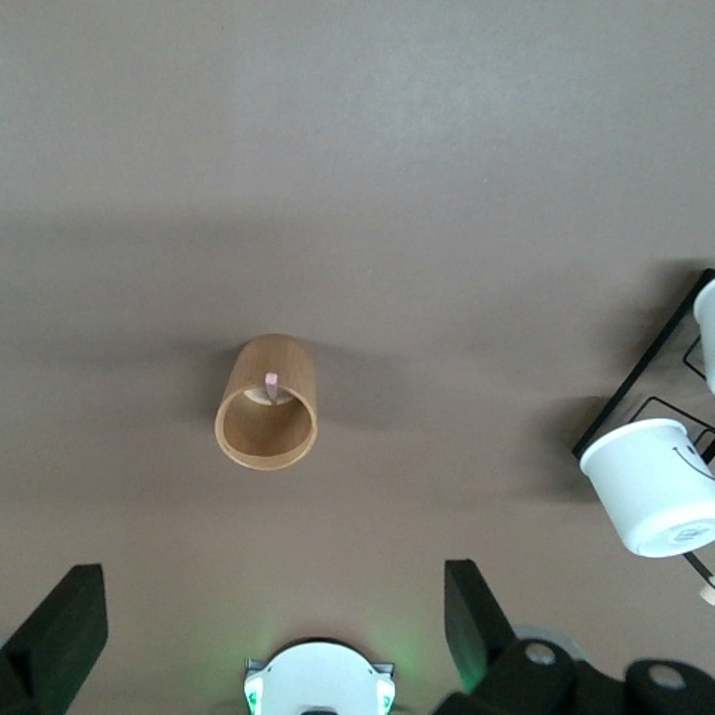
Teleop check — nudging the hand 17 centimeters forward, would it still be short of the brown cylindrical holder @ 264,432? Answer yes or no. yes
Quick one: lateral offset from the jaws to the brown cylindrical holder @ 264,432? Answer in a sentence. To line the gripper up with the brown cylindrical holder @ 264,432, it needs to move 3.4 centimeters to the left.
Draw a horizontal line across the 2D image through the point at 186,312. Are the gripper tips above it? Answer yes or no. No.
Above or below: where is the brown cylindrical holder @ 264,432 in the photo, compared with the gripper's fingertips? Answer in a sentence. The brown cylindrical holder @ 264,432 appears above the gripper's fingertips in the photo.
